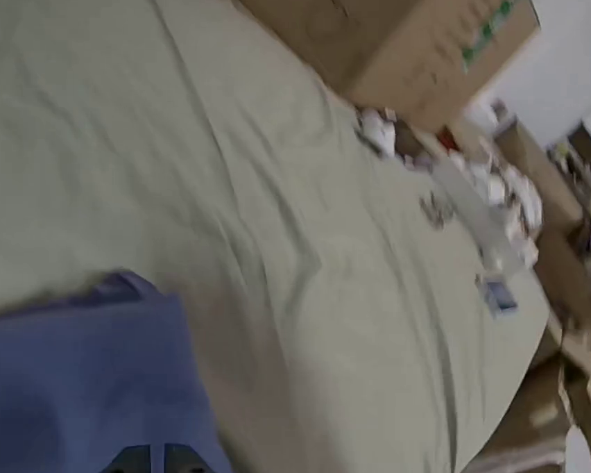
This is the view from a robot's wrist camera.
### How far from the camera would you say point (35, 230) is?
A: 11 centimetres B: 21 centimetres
B

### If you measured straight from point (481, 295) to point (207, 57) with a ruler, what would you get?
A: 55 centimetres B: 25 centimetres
A

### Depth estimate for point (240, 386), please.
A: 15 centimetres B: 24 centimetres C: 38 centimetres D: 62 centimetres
B

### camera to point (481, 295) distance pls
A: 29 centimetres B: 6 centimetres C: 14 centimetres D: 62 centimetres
D

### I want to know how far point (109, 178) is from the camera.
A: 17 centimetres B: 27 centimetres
B

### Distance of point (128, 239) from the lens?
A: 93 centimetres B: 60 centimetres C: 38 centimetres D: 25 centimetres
D

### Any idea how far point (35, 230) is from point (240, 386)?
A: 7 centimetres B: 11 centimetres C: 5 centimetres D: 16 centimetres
D

